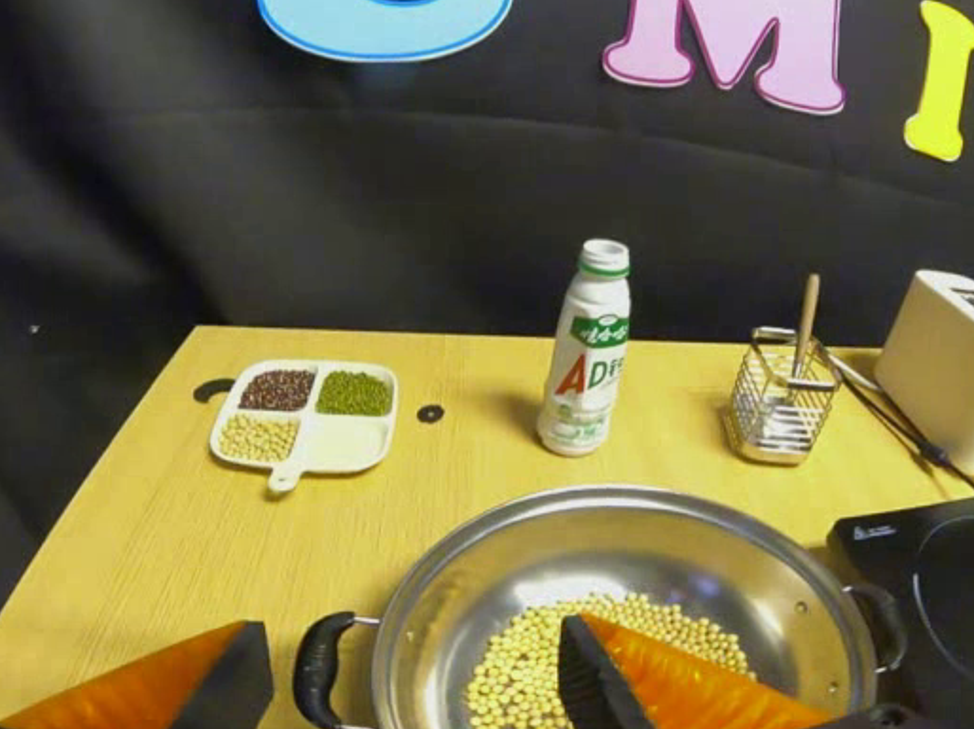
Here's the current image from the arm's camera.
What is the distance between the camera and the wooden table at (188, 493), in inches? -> Roughly 17.9 inches from the viewpoint.
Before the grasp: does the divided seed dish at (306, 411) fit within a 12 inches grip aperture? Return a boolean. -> true
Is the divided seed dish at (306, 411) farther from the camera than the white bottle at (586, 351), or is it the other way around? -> Looks like the divided seed dish.
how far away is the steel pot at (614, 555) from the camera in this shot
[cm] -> Depth: 35.8 centimetres.
